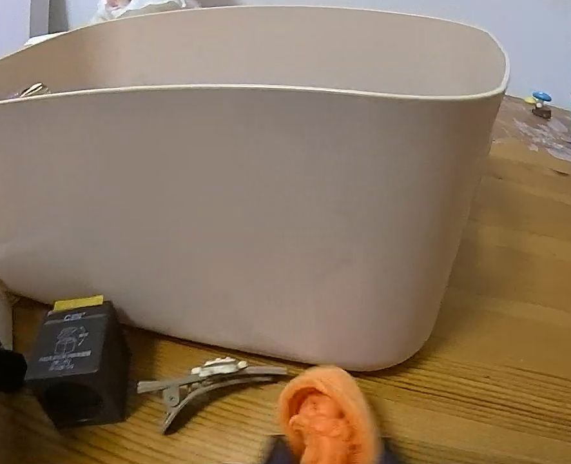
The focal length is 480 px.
So how much further back is the surface at column 185, row 324 than the surface at column 363, row 226, then (inches)?
Answer:
2.1 inches
What's the camera's distance to the surface at column 242, row 31 (inches)?
Answer:
12.7 inches
How long would a straight line from the surface at column 291, row 135 to the surface at column 508, row 385 be (inches)?
Answer:
5.6 inches
Depth reading at the surface at column 291, row 135 (inches)?
Answer:
5.0 inches
Depth estimate for the surface at column 91, row 293, please. I need it in inches.
Answer:
8.0 inches
Which of the surface at column 508, row 385 and the surface at column 165, row 6 is the camera farther from?
Answer:
the surface at column 165, row 6
